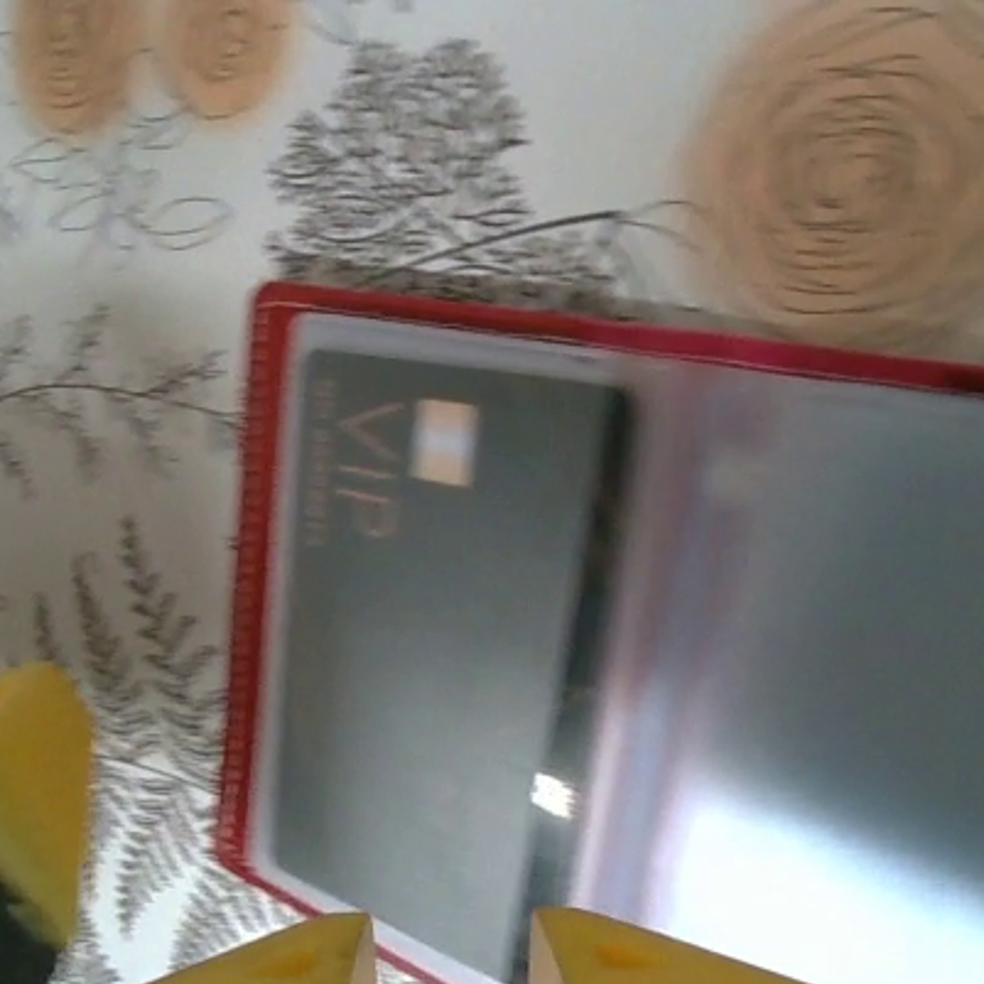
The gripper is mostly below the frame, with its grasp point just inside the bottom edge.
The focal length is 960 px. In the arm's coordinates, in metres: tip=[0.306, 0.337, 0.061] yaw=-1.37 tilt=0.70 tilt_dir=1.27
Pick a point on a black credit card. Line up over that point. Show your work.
Black credit card: pixel (447, 565)
Where the gripper would land: (651, 812)
Error right in the image ≈ -0.033 m
Error up in the image ≈ 0.032 m
Image right, in the arm's axes = (cos(yaw), sin(yaw)) = (cos(-1.37), sin(-1.37)) = (0.199, -0.980)
Image up, in the arm's axes = (-sin(yaw), cos(yaw)) = (0.980, 0.199)
Move = error right × image right + error up × image up = -0.033 × (0.199, -0.980) + 0.032 × (0.980, 0.199) = (0.025, 0.039) m
Goal = tip + move = (0.306, 0.337) + (0.025, 0.039) = (0.331, 0.376) m
Length of the move = √(0.025² + 0.039²) = 0.046 m
Already lined up (within 0.02 m)? 0.046 ≥ 0.02, so no
